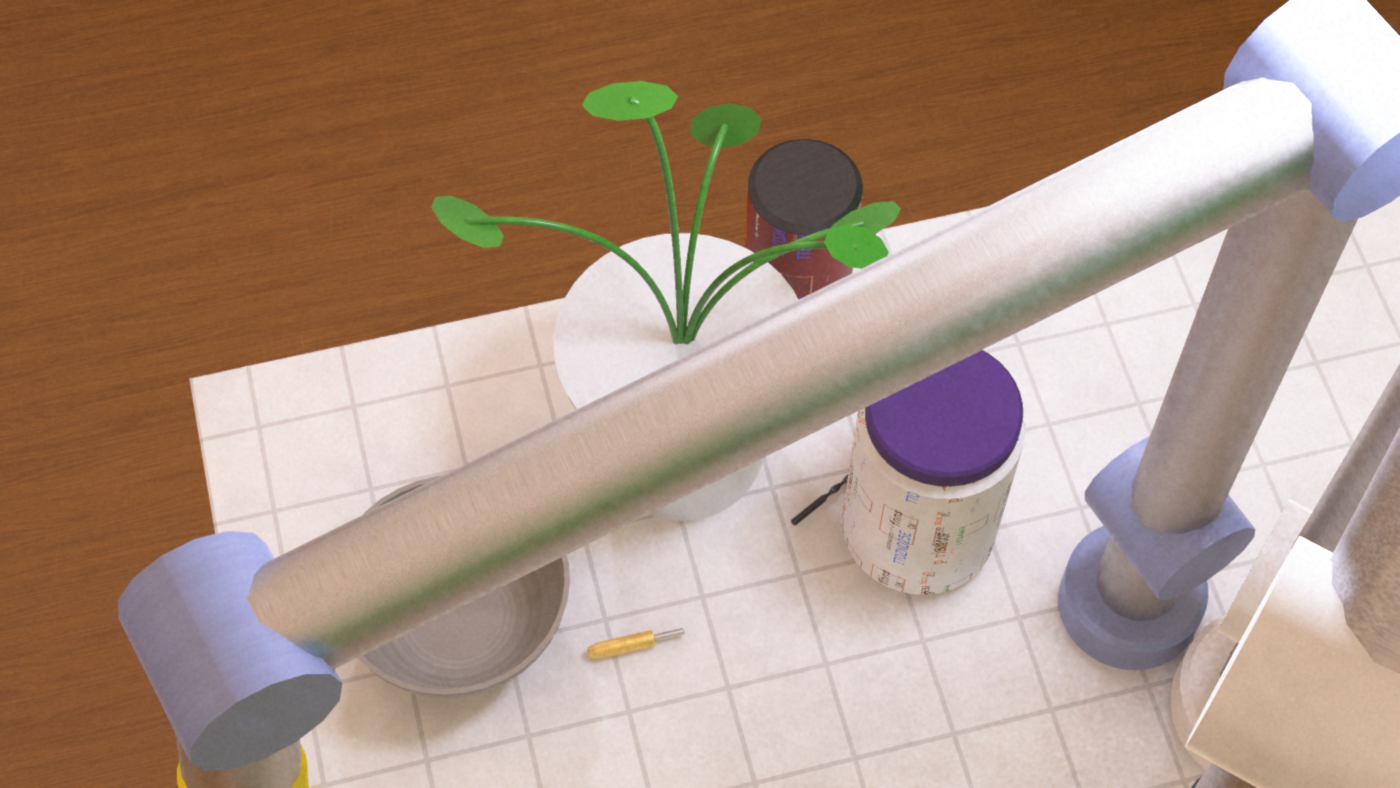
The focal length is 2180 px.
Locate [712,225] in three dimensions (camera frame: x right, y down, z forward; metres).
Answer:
(0.014, -0.186, 2.406)

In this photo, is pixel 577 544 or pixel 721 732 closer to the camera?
pixel 577 544

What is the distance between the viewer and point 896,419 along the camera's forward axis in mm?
1136

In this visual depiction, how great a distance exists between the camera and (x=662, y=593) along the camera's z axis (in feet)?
4.105

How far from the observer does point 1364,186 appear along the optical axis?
80.2cm

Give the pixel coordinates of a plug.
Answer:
(629, 643)

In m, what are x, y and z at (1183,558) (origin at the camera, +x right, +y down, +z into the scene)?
(0.245, 0.083, 1.103)

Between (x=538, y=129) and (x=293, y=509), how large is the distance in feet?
4.094

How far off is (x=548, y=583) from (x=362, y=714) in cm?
12.6

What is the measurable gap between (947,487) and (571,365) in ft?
0.701

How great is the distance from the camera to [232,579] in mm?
802

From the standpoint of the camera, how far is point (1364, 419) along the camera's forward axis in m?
1.309

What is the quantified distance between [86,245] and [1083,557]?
4.873 ft

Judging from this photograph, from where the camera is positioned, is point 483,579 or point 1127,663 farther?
point 1127,663

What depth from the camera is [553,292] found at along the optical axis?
236.3 centimetres

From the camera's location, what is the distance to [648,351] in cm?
118.3

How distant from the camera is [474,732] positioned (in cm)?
121.0
